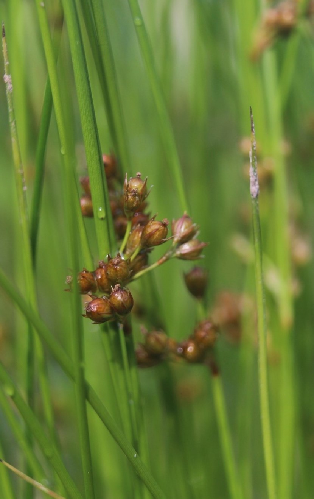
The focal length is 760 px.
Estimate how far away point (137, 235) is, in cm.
7.8
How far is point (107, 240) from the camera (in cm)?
7.7
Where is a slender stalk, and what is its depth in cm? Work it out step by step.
Position in the image: (75, 252)
Endpoints: (40, 4), (92, 497)
Span in pixels = √((92 - 40)² + (497 - 4)²) = 496 px
True span ≈ 4.5 cm
Distance = focal length · true span / span in pixels = 760 · 4.5 / 496 = 6.9 cm
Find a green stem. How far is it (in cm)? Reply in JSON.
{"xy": [125, 236], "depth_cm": 7.7}
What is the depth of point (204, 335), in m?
0.088
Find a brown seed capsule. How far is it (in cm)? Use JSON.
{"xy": [134, 194], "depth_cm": 7.6}
